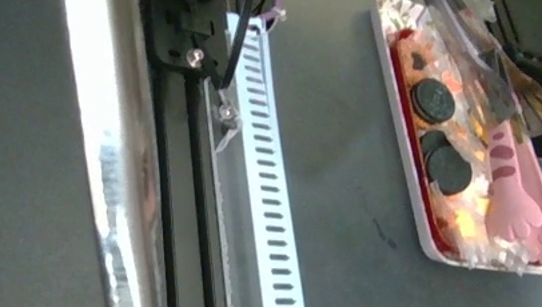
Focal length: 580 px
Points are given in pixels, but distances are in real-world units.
- What distance is there between pixel (54, 276) and pixel (458, 39)? No need to be exact. Reply in plain English.
- Estimated: 501 mm.
- Pixel (450, 163) is less than 200 mm from camera, true?
- No
- need distance pixel (450, 163) to pixel (491, 218)
No need to be exact. Reply in plain English.
- The distance is about 62 mm.
- How far from the camera would you say pixel (54, 276) is? No need to be exact. Reply in plain English.
- The depth is 335 mm.
- How far does pixel (458, 39) lie from the point of view of this shot? No need to be exact. Reply in plain English.
- Close to 663 mm.
